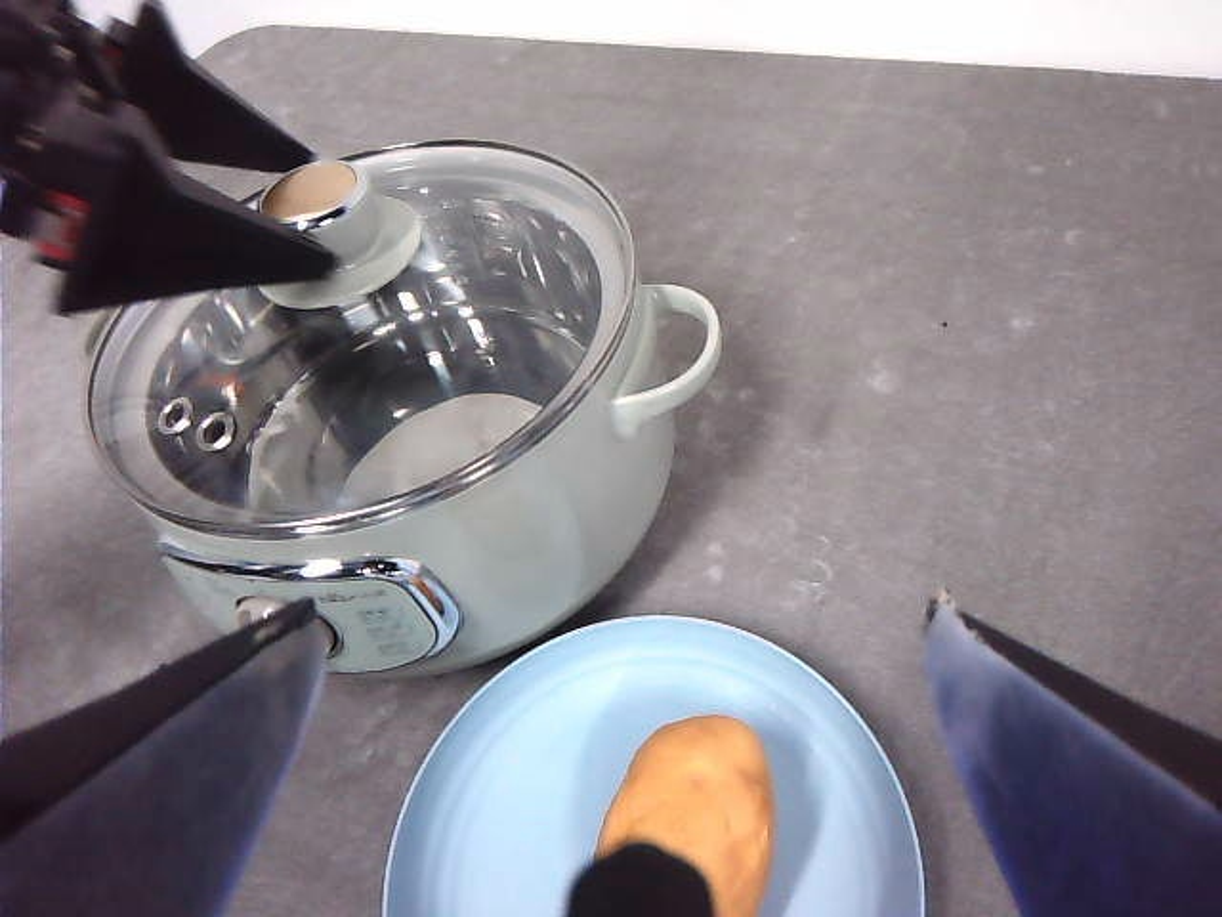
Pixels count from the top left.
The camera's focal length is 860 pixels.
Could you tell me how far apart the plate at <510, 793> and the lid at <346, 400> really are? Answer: ~9.0 inches.
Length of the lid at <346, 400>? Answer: ~9.2 inches.
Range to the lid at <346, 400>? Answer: ~18.5 inches.
